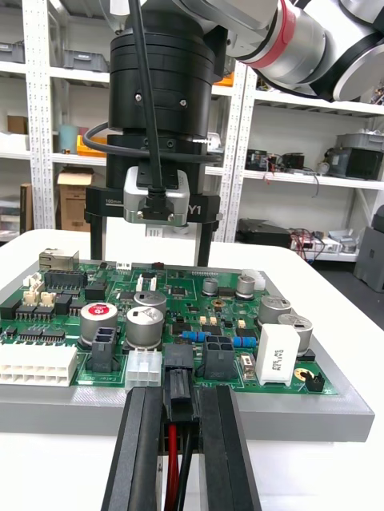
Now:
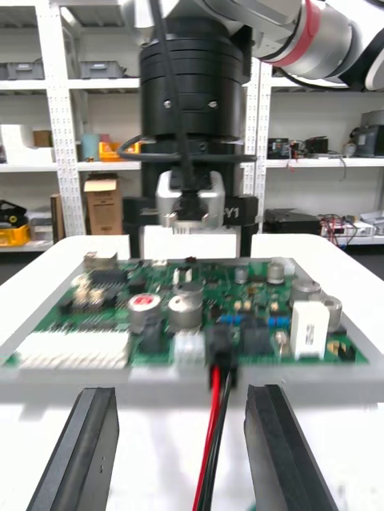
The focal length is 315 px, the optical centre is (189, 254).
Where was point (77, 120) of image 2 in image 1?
[56, 109]
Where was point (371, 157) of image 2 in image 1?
[343, 178]
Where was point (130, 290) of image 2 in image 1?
[85, 295]
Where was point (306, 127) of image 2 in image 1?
[284, 142]
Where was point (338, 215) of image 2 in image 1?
[308, 230]
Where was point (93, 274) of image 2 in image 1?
[47, 274]
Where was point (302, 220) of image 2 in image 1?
[274, 233]
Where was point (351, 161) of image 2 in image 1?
[324, 179]
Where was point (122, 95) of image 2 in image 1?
[105, 89]
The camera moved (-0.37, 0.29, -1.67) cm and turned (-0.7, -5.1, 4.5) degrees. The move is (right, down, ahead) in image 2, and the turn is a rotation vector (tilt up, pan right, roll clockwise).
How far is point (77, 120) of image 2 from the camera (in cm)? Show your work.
Same point in image 1: (56, 109)
Lens distortion: small
Corrected for the turn = (56, 109) rotated by (0.7, 5.1, -4.5) degrees = (77, 119)
Disparity in y = 119 - 120 = -1 px, too small to triangulate
Depth by eye: about 265.3 cm
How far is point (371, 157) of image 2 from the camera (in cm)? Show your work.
Same point in image 1: (343, 178)
Lens distortion: small
Corrected for the turn = (343, 178) rotated by (0.7, 5.1, -4.5) degrees = (373, 156)
Disparity in x = 373 - 371 = 2 px, too small to triangulate
Depth by eye: about 264.9 cm
